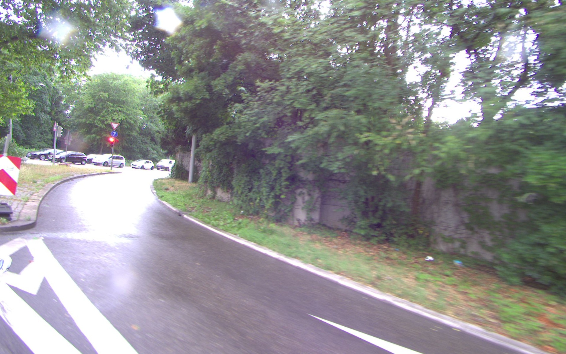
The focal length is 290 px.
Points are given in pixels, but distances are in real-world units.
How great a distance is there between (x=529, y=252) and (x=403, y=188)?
10.6 feet

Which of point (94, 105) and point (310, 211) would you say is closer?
point (310, 211)

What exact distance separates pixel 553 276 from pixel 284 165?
6208 millimetres

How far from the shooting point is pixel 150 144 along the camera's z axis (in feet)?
215

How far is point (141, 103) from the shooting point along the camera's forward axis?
63.2 meters

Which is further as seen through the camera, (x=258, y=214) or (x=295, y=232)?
(x=258, y=214)

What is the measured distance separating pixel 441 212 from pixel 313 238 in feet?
12.1

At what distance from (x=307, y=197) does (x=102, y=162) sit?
1447 inches

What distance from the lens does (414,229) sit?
27.1 feet

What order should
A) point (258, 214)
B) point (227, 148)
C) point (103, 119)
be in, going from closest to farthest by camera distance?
point (227, 148) → point (258, 214) → point (103, 119)

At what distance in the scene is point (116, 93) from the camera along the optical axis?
5634 centimetres

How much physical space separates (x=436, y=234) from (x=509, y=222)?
168 cm

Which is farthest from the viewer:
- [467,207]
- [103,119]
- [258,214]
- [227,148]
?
[103,119]

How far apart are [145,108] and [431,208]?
67.7 m

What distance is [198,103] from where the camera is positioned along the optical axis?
9109 mm

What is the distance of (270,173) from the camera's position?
10.1 meters

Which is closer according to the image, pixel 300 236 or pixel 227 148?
pixel 300 236

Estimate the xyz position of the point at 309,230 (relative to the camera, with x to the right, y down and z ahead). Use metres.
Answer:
(0.84, 1.43, 9.49)

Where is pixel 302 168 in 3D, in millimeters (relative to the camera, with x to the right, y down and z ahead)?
(595, -513, 9376)

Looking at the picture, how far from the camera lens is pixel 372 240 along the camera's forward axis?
8.32 m

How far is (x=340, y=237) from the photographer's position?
8818mm

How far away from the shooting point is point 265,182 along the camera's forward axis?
9959 millimetres

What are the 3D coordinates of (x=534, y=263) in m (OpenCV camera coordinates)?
(4.61, 1.39, 5.36)
